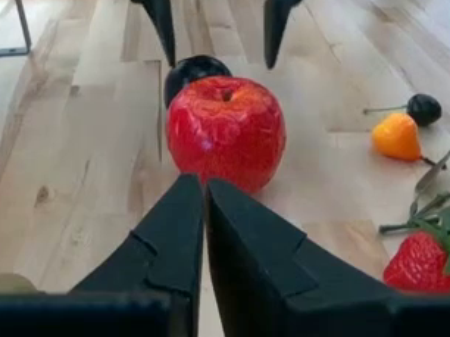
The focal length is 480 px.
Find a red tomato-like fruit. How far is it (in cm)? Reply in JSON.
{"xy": [224, 114], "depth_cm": 29.2}
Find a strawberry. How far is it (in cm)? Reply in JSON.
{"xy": [413, 274], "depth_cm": 24.2}
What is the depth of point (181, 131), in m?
0.30
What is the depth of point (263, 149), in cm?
29.5
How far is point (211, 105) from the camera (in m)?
0.30
